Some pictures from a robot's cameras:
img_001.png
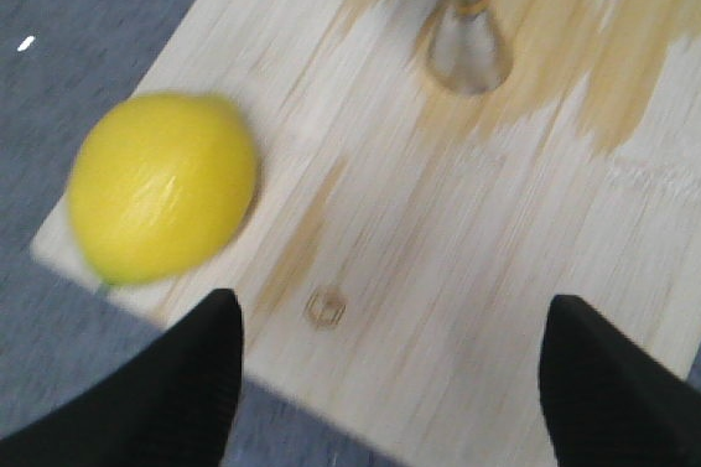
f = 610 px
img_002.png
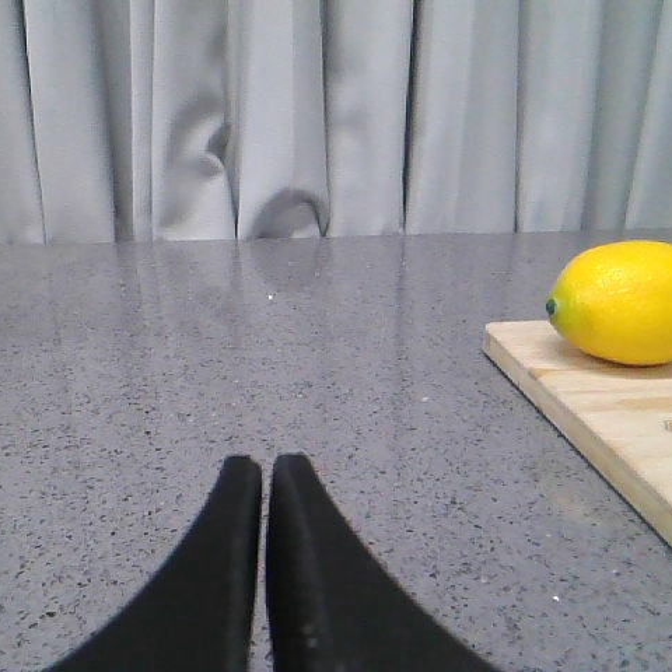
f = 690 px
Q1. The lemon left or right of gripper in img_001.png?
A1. Left

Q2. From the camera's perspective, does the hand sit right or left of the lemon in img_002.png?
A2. Left

